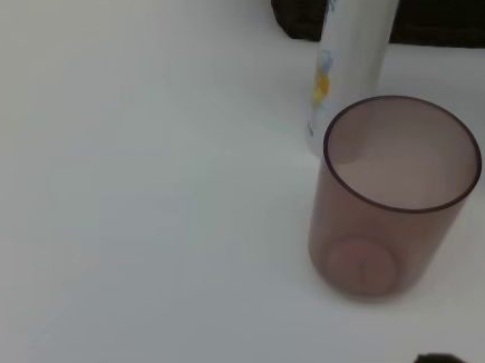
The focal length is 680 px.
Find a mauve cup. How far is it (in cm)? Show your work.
Position in the image: (399, 173)
Opposite edges: (327, 279), (432, 105)
Apparent size = √((432 - 327)² + (279 - 105)²) = 203 px
Physical size ≈ 10.7 cm
Distance = focal length × physical size / apparent size = 680 × 10.7 / 203 = 35.8 cm
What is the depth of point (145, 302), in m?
0.39
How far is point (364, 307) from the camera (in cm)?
37.6
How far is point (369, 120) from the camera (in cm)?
35.5
